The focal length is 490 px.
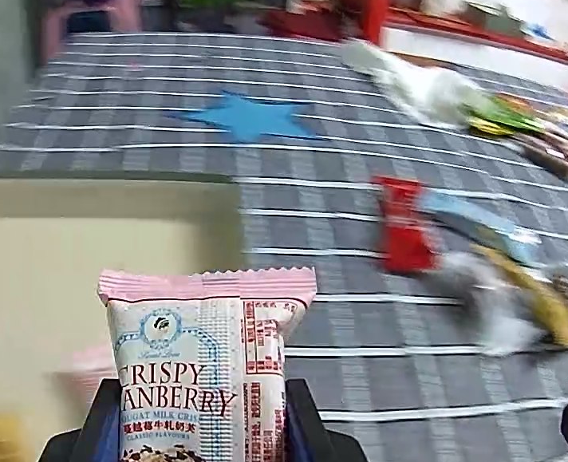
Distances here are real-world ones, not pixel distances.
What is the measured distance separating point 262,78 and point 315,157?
6.56 inches

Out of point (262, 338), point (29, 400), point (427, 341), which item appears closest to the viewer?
point (262, 338)

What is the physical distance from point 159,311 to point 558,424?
23.1cm

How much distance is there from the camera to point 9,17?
1105 mm

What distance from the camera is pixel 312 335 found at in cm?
25.1

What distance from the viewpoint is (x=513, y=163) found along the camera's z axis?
1.484ft

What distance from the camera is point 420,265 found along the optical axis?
0.296 metres

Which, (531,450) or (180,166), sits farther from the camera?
(180,166)

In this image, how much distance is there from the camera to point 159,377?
100 mm

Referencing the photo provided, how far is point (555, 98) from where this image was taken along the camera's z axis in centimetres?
64.4

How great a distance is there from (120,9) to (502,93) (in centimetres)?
118.5

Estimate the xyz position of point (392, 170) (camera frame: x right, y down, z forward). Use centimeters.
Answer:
(8.9, -4.9, 39.0)

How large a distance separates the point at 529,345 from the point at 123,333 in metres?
0.250

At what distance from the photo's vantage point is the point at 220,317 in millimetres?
109

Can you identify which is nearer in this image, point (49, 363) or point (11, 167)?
point (49, 363)

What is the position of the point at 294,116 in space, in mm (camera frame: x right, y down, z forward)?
(12, -105, 446)

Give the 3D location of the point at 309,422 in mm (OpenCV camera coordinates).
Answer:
(6, 39, 96)

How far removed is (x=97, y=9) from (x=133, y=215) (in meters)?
1.292

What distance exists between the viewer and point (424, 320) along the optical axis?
0.270 meters

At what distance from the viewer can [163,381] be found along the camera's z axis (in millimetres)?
100

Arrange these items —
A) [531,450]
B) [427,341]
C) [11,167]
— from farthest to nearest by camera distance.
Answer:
[11,167]
[427,341]
[531,450]

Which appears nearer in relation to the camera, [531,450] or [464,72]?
[531,450]

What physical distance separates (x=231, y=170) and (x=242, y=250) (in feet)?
0.381
